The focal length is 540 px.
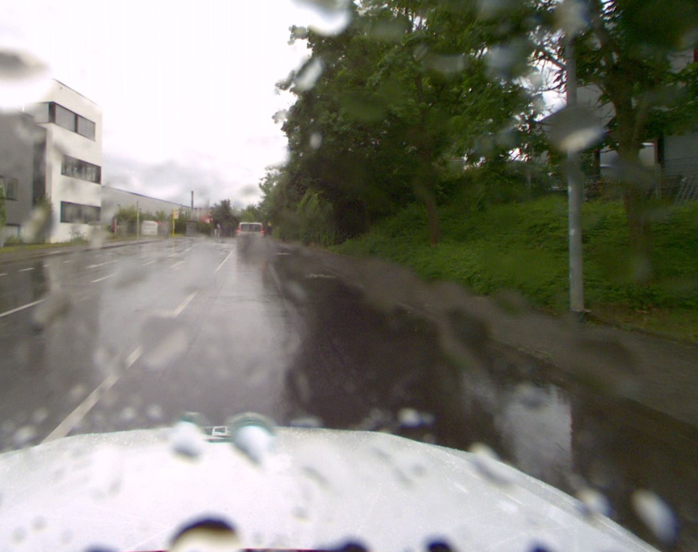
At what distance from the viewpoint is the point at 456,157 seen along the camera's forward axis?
37.2 feet

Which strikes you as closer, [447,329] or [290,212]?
[447,329]

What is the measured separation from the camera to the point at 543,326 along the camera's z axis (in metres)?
8.85

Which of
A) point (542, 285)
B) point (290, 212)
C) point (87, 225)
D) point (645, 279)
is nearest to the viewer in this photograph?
point (645, 279)

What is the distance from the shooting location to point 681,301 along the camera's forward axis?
9.84m

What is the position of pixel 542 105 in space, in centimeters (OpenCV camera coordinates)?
(340, -314, 1076)

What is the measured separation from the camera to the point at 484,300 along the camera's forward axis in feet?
39.4

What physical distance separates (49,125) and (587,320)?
1517 inches

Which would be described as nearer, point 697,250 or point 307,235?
point 697,250

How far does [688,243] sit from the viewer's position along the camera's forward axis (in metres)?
10.8

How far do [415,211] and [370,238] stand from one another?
2.47 meters

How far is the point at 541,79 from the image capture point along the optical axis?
10831 millimetres

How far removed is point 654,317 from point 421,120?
11052mm

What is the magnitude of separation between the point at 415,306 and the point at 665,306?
3.82 metres

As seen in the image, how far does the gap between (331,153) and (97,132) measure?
29910 mm

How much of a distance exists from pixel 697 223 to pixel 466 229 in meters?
7.67

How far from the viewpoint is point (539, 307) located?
10.8 meters

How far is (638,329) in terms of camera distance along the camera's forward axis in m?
8.56

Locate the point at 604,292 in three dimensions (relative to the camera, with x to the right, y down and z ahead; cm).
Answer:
(388, 20, 985)

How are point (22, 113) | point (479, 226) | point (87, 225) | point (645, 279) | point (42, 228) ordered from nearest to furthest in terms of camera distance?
1. point (645, 279)
2. point (479, 226)
3. point (22, 113)
4. point (42, 228)
5. point (87, 225)

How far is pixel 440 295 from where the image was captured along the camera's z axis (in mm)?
12557

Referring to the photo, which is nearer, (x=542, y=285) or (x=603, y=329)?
(x=603, y=329)

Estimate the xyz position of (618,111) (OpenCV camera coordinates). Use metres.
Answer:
(4.20, -2.68, 9.78)
